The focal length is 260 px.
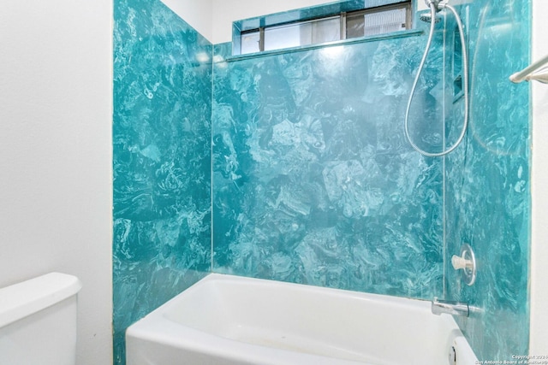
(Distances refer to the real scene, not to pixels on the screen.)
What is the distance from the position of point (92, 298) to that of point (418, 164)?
1.76 m

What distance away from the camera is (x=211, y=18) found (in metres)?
1.90

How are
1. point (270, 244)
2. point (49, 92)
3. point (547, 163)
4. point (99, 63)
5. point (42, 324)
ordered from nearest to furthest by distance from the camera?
point (547, 163) < point (42, 324) < point (49, 92) < point (99, 63) < point (270, 244)

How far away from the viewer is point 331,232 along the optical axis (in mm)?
1695

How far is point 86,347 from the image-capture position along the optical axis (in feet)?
3.52

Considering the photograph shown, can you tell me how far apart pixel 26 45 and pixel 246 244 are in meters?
1.50

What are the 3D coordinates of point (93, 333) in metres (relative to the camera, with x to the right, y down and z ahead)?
(-0.76, 0.64, 1.10)

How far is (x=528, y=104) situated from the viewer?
2.21 feet

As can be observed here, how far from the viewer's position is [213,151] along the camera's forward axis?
6.40ft

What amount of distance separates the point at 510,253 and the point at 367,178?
90 centimetres

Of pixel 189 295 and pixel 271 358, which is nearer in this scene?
pixel 271 358

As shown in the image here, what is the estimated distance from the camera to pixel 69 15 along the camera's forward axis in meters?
1.00

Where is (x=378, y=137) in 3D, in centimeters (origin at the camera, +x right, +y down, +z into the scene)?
(63, -28, 159)

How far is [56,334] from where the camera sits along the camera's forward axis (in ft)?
2.65

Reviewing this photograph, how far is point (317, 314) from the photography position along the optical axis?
1.65m

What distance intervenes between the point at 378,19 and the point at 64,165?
1.93 metres

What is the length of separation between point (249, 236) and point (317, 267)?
52 cm

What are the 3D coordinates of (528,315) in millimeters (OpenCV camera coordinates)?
(650, 341, 665)

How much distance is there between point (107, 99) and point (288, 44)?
129cm

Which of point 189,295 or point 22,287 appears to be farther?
point 189,295

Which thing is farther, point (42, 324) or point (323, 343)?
point (323, 343)

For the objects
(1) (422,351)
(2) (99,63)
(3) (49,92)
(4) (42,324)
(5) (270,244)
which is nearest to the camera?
(4) (42,324)

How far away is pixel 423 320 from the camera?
4.67ft
